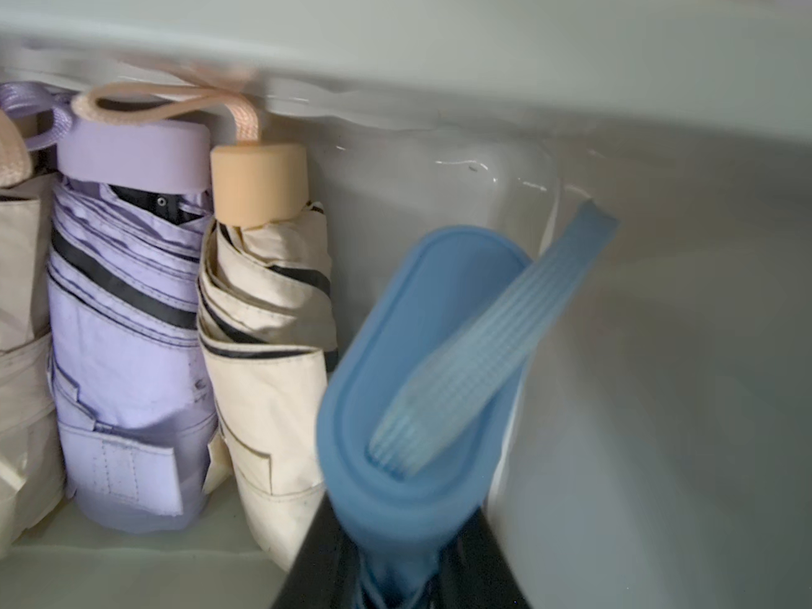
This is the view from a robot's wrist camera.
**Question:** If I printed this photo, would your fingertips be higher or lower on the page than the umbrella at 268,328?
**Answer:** Lower

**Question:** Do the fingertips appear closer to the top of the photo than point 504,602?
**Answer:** Yes

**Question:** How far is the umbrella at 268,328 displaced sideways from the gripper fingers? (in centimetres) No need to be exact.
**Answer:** Left: 4 cm

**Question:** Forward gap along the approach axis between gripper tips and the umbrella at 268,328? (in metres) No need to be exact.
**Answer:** Around 0.05 m

